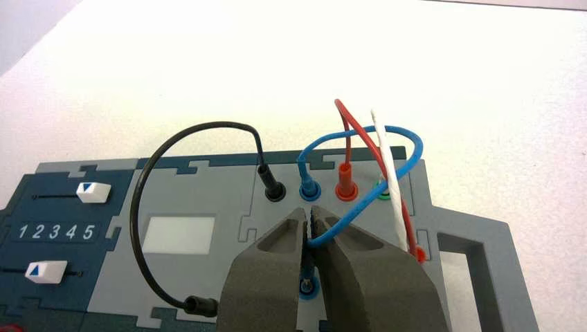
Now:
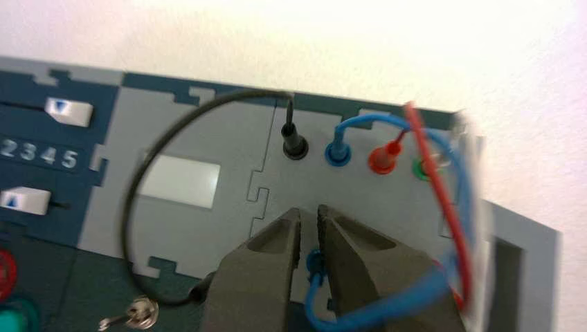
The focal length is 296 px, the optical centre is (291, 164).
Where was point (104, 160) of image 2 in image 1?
[118, 228]
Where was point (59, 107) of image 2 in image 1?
[85, 188]
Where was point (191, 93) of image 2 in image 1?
[190, 165]
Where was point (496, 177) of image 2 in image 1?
[469, 209]
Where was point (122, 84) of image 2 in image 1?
[136, 168]
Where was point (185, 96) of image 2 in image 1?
[185, 168]
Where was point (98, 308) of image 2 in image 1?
out of view
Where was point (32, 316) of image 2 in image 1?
out of view
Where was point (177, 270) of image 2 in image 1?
[178, 316]
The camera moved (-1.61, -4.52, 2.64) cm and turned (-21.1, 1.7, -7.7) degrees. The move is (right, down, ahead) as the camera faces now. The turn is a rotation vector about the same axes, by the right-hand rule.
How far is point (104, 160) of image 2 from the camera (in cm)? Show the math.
Same point in image 1: (118, 228)
Lens distortion: small
Without the rotation = (118, 228) rotated by (21.1, -1.7, 7.7) degrees = (106, 93)
Parallax in y = 93 − 160 = -67 px
Pixels from centre = 93 − 164 = -71 px
Depth = (focal length × move down − pixels from centre × move ahead) ÷ parallax = (296 × (-4.52) − (-71) × 2.64) ÷ (-67) = (-1337.92 − (-187.44)) ÷ (-67) = -1150.48 ÷ (-67) = 17.2 cm
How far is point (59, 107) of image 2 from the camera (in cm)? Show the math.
Same point in image 1: (85, 188)
Lens distortion: small
Without the rotation = (85, 188) rotated by (21.1, -1.7, 7.7) degrees = (65, 44)
Parallax in y = 44 − 107 = -63 px
Pixels from centre = 44 − 164 = -120 px
Depth = (focal length × move down − pixels from centre × move ahead) ÷ parallax = (296 × (-4.52) − (-120) × 2.64) ÷ (-63) = (-1337.92 − (-316.8)) ÷ (-63) = -1021.12 ÷ (-63) = 16.2 cm
